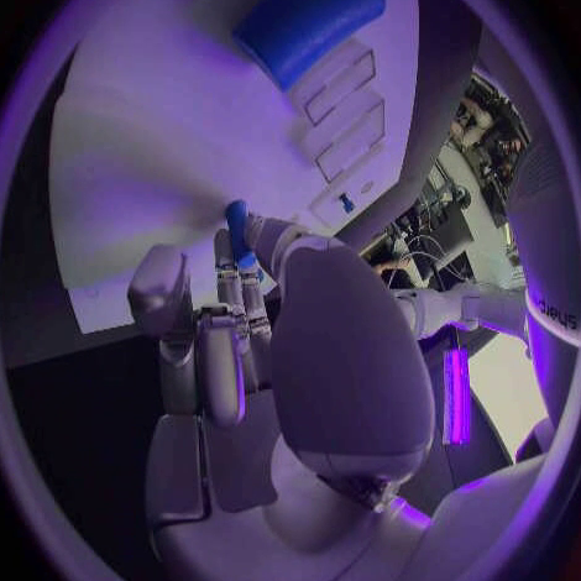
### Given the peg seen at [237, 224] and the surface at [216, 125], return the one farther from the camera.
the peg seen at [237, 224]

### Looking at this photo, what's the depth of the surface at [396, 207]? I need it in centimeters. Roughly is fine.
around 43 centimeters

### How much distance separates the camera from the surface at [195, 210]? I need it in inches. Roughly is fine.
around 4 inches

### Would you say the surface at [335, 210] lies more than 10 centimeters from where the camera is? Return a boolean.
true

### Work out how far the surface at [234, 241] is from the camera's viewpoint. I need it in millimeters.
around 115 millimeters

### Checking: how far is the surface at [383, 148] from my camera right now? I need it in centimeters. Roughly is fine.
around 16 centimeters

